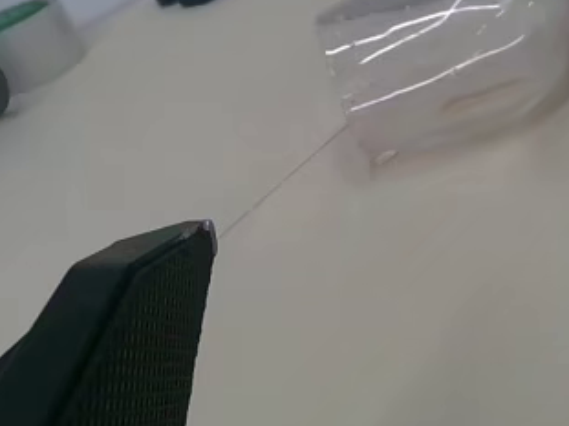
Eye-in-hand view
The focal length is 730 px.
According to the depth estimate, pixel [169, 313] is 0.086m from the camera.
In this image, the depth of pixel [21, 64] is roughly 0.565m.
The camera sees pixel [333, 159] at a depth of 0.308m.
